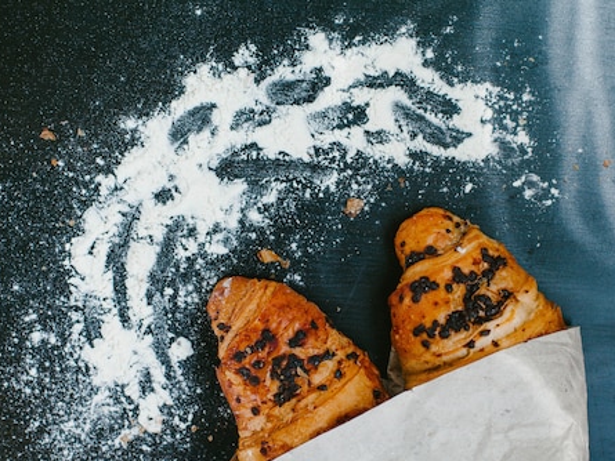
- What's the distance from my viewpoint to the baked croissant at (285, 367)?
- approximately 17.4 inches
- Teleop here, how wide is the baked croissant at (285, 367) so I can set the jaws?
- approximately 3.3 inches
